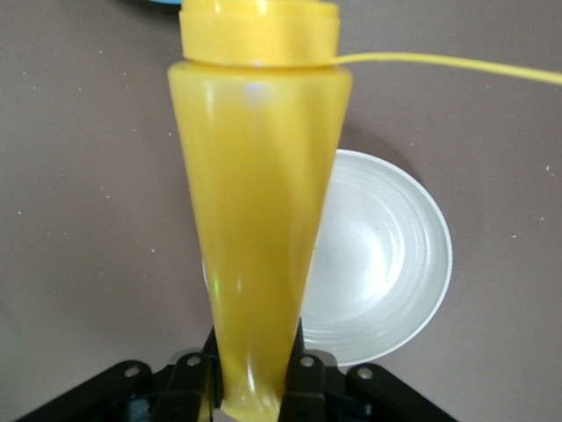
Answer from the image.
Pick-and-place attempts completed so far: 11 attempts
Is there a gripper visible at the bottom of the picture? Yes, a black gripper is visible at the bottom.
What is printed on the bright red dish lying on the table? The dish is white, not red, with no visible print.
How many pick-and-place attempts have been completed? 11 attempts
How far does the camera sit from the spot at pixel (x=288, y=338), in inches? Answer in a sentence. That's 4.3 in.
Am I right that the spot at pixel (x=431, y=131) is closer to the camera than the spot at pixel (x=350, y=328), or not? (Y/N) Y
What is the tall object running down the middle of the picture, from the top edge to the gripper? A yellow squeeze bottle
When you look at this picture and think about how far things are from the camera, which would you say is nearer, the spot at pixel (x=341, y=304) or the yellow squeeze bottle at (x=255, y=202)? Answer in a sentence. The yellow squeeze bottle at (x=255, y=202) is closer.
